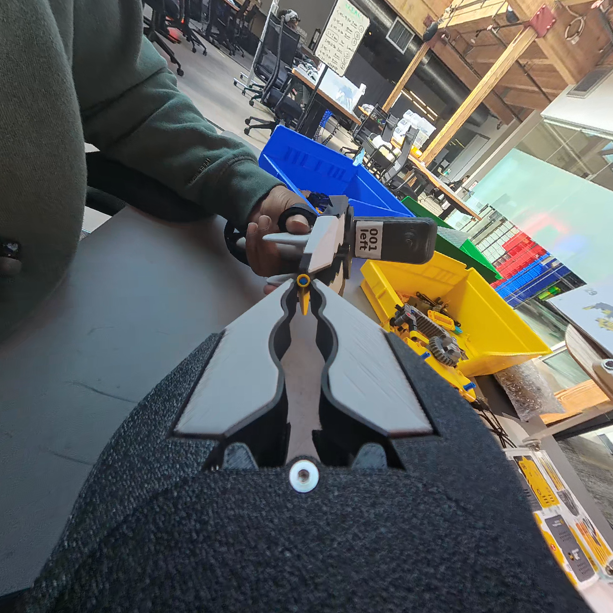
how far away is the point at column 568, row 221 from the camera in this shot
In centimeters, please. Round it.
About 376 centimeters.
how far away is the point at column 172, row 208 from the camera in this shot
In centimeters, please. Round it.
About 30 centimeters.
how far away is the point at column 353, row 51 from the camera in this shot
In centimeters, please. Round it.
About 176 centimeters.
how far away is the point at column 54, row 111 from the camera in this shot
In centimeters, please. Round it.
About 15 centimeters.
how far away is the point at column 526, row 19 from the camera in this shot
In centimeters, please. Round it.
About 365 centimeters.
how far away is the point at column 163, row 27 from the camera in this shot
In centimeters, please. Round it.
About 311 centimeters.
